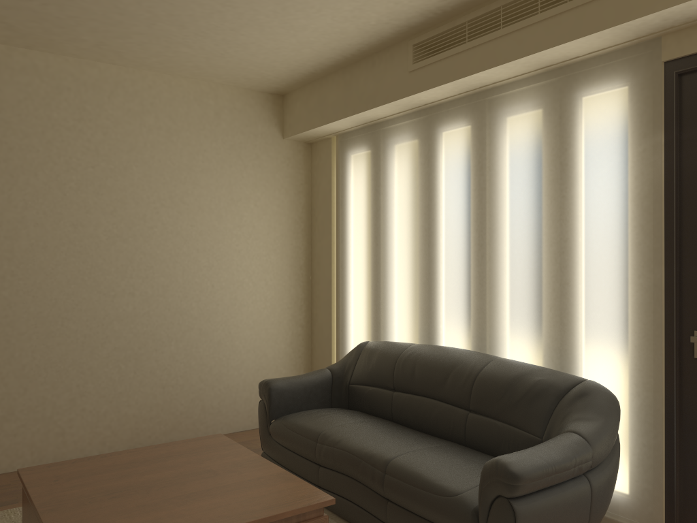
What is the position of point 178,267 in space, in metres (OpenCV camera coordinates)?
(-1.39, 0.05, 4.96)

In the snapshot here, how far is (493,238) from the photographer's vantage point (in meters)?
3.86

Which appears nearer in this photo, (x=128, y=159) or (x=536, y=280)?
(x=536, y=280)

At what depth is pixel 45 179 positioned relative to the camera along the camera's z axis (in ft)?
14.4

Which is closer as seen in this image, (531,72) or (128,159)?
(531,72)

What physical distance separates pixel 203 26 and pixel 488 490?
3.22 meters

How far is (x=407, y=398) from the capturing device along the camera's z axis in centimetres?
387

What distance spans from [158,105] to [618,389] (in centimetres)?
391

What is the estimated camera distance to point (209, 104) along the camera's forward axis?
5110 millimetres

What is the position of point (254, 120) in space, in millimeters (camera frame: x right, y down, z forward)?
(-836, -1247, 5355)

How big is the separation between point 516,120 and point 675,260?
1.28m

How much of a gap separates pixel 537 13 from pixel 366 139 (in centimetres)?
179

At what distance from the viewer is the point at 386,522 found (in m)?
3.13

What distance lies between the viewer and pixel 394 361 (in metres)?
4.06

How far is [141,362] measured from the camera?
478 centimetres

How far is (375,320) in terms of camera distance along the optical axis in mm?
4863

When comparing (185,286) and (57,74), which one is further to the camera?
(185,286)

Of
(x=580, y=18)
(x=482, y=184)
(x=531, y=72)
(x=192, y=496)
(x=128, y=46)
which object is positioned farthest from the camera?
(x=128, y=46)

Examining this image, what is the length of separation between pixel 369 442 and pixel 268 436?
1050 mm

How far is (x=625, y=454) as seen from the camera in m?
3.14

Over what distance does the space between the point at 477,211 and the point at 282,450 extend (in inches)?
80.3

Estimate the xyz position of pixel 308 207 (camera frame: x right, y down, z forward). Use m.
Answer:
(-0.37, -0.51, 5.68)

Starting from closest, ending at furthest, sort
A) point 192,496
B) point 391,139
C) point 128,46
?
1. point 192,496
2. point 128,46
3. point 391,139
